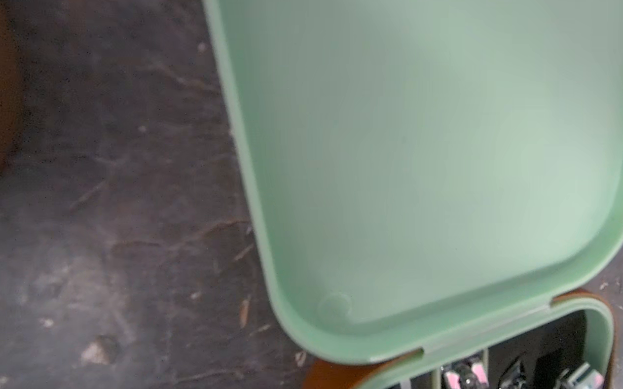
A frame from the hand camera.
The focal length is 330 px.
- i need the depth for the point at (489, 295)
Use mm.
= 85
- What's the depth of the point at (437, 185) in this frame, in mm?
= 77
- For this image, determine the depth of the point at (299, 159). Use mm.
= 75
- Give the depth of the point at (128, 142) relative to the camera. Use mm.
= 72
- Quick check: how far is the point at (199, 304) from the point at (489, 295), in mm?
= 77
